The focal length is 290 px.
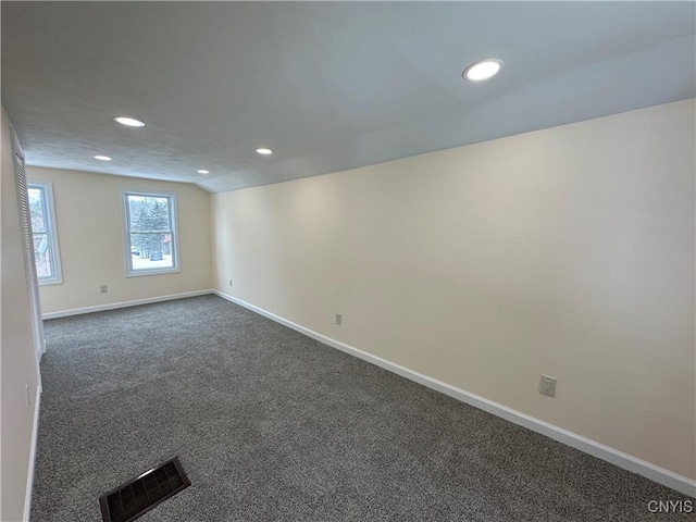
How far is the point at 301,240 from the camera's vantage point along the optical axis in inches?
150

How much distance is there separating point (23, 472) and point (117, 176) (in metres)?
4.58

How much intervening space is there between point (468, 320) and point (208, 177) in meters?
4.33

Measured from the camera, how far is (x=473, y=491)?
162cm

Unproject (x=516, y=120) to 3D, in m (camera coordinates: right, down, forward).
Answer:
(1.07, -0.90, 1.87)

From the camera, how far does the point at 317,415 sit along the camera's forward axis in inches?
88.5

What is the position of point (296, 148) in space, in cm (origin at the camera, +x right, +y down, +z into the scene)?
(-50, -109, 284)

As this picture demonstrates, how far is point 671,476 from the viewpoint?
162 centimetres

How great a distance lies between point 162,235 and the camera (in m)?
5.39

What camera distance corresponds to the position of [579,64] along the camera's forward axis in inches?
54.5

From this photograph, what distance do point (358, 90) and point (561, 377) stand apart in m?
2.22

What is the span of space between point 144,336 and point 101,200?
8.01 feet

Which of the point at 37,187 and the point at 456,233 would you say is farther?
the point at 37,187

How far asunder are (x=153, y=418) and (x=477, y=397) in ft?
8.23

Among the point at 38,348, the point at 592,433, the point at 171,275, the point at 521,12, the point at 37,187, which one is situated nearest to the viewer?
the point at 521,12

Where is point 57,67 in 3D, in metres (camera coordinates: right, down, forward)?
(-1.41, -0.94, 1.43)

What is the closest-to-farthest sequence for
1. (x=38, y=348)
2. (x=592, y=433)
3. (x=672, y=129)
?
(x=672, y=129) < (x=592, y=433) < (x=38, y=348)

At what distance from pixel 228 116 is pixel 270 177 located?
6.35ft

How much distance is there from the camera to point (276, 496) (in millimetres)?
1579

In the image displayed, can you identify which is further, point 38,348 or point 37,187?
point 37,187

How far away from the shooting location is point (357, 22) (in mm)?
1085

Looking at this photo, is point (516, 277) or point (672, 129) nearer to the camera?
point (672, 129)

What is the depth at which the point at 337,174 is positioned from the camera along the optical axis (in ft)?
10.7
